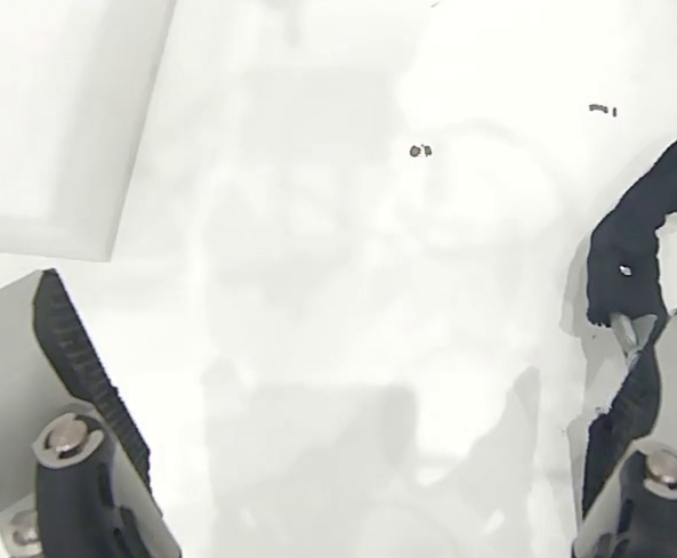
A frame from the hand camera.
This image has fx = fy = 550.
Of pixel (612, 503) and pixel (110, 358), which lies nearer to the camera?
A: pixel (110, 358)
B: pixel (612, 503)
-> B
How far apart are pixel (251, 81) and pixel (110, 358) in real space, point to point?
A: 3.3 centimeters
B: 6.7 centimeters
C: 13.8 centimeters
D: 28.6 centimeters
-> C
Distance of pixel (442, 387) from the lens?
A: 20.8 centimeters
B: 9.8 centimeters
-> A
Let me know the depth of pixel (168, 437).
A: 10.7 centimeters
B: 21.8 centimeters
-> B
